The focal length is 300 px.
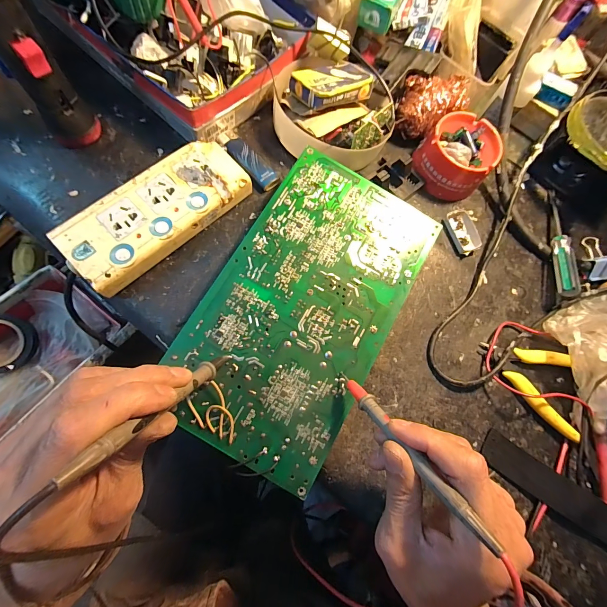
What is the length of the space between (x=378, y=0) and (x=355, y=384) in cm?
38.6

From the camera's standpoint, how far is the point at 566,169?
0.385 m

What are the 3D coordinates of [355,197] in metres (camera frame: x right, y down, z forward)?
(0.051, -0.103, 0.295)

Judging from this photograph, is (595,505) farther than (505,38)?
No

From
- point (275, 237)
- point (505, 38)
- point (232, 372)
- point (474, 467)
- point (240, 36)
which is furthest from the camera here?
point (505, 38)

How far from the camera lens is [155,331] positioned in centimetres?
28.5

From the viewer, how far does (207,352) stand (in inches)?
9.93

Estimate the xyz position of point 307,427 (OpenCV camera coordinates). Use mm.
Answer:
(4, 102, 249)

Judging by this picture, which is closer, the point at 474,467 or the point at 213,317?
the point at 474,467

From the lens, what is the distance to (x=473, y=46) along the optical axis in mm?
346

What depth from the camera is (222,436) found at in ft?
0.782

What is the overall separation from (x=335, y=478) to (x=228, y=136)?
36.5 cm

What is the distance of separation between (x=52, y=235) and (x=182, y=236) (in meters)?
0.103

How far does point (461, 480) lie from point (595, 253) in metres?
0.368

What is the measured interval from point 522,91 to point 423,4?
0.477ft

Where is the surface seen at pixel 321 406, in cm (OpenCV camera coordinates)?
(1.5, 8.7, 25.3)

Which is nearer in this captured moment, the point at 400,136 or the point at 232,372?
the point at 232,372

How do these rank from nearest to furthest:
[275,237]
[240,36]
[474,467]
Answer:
[474,467]
[275,237]
[240,36]

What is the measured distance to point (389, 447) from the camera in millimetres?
189

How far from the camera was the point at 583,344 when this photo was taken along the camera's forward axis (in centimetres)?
28.9

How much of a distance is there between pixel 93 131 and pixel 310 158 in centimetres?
22.9

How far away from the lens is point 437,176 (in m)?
0.343

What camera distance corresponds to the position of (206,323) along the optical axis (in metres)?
0.258
